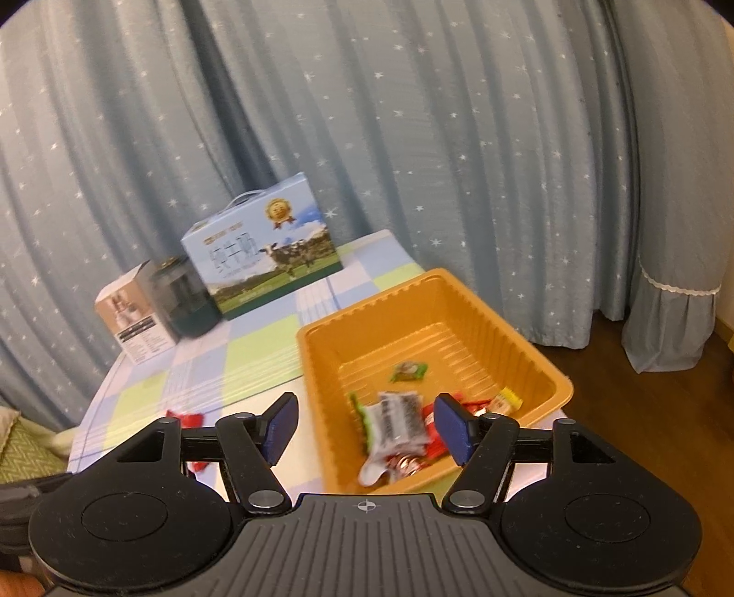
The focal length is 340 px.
1. Let me know the depth of pixel (435,527).
About 5.0 centimetres from the camera.
2. Let me know the depth of pixel (212,536).
About 4.4 centimetres from the camera.
3. Let me know the depth of pixel (581,85).
About 67.9 centimetres from the camera.
4. Let me know the depth of pixel (109,205).
About 68.5 centimetres from the camera.
5. Let me know the depth of pixel (594,132).
About 82.0 centimetres from the camera.
6. Let me know the depth of pixel (133,127).
About 64.8 centimetres from the camera.
